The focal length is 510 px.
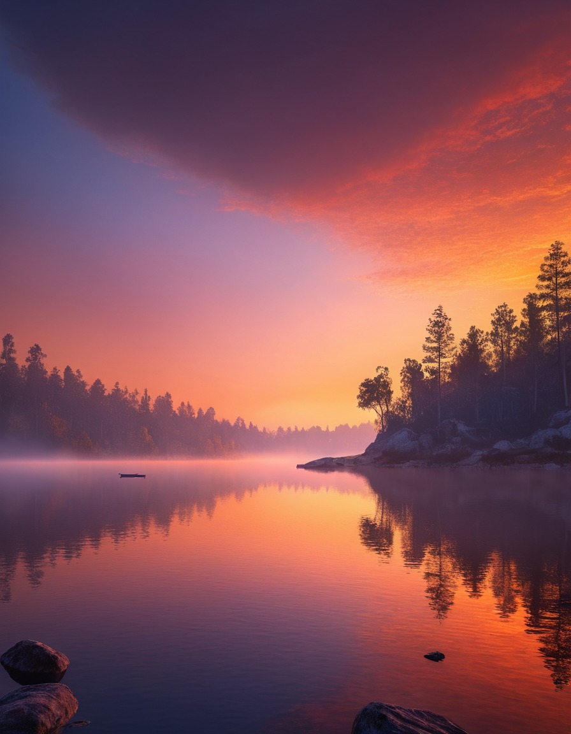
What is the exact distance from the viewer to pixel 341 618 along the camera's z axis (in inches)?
808

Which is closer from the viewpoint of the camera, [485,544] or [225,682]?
[225,682]

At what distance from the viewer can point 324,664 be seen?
16.2 m

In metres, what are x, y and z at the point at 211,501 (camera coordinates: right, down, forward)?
(-9.46, 17.09, 65.56)

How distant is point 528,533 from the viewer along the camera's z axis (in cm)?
3753

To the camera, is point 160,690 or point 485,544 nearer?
point 160,690

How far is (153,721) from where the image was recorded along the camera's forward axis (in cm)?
1265

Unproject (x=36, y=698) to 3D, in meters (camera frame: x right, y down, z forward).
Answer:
(-5.95, 7.89, 12.27)

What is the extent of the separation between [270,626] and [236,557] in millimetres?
12887

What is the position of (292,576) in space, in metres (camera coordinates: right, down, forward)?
(0.36, 11.16, 27.34)

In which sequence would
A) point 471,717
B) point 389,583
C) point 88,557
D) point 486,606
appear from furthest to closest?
1. point 88,557
2. point 389,583
3. point 486,606
4. point 471,717

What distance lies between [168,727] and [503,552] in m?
25.3

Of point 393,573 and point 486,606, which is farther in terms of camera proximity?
point 393,573

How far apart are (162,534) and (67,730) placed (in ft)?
93.7

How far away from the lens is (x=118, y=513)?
5212 centimetres

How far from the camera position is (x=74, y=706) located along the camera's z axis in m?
13.0

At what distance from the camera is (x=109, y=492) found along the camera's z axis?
7512 cm

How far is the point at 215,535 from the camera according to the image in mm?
40031

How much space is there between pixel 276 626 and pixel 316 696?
569 centimetres

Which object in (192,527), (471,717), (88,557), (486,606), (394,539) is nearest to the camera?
(471,717)

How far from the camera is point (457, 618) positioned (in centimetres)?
2011

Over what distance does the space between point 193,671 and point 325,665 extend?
161 inches

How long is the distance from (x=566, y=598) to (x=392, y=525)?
2187cm
